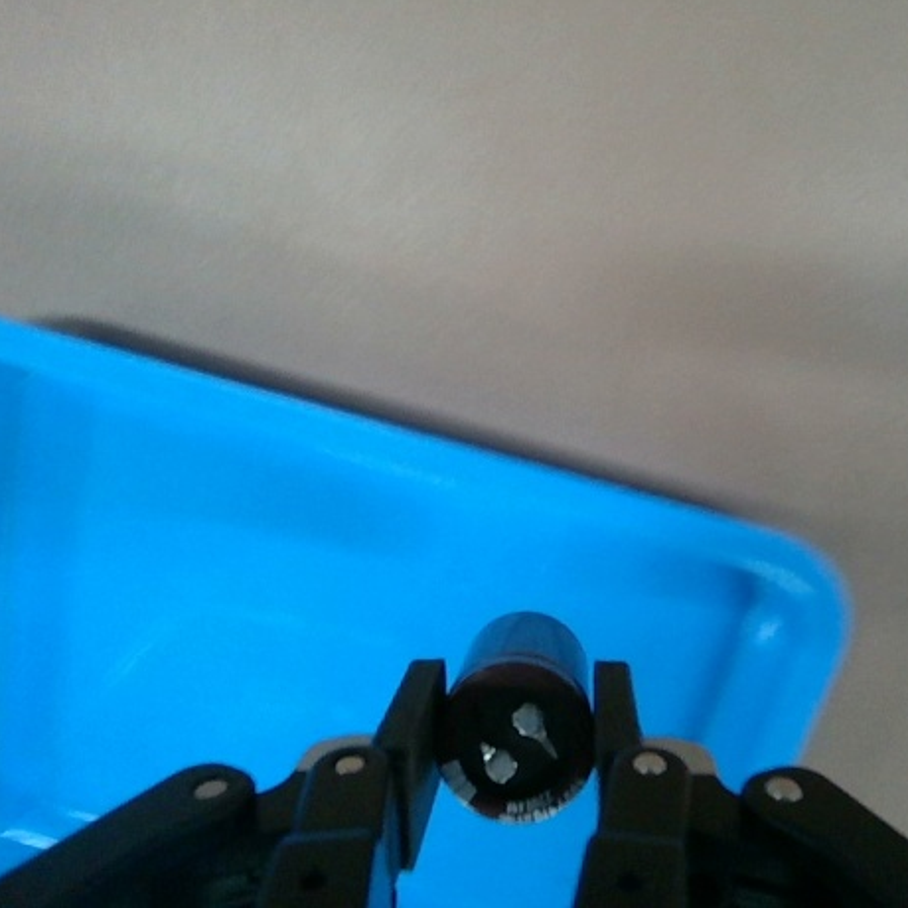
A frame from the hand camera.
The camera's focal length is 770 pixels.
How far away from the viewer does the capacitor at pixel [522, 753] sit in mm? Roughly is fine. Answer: roughly 141 millimetres
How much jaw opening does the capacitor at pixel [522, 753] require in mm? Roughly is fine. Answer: roughly 28 millimetres
